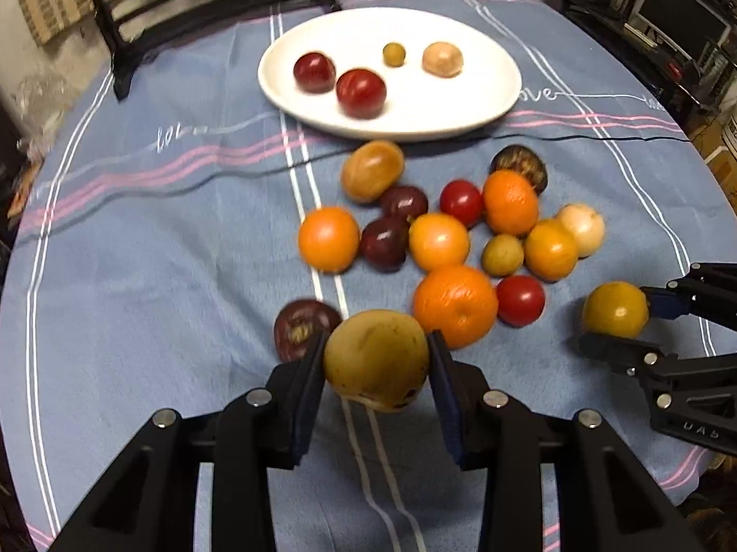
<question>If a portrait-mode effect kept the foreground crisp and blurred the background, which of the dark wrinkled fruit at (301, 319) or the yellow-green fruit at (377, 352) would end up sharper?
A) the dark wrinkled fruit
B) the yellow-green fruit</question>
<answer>B</answer>
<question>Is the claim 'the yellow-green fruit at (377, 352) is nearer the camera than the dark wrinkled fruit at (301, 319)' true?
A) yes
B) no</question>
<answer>A</answer>
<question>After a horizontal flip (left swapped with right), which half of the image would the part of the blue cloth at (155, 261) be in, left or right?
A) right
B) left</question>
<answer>A</answer>
